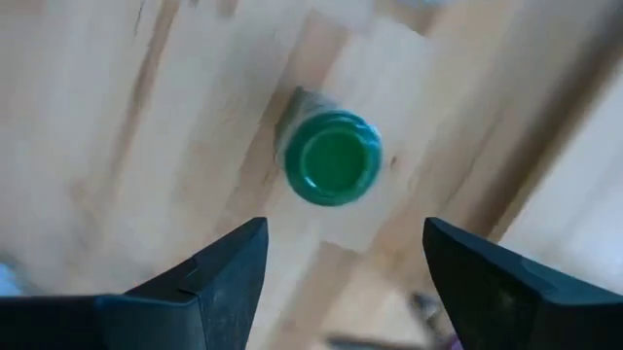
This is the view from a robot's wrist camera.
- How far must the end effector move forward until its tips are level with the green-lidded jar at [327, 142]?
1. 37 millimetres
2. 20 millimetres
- 1. 37 millimetres
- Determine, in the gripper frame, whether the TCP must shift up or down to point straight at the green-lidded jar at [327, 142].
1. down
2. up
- 2. up
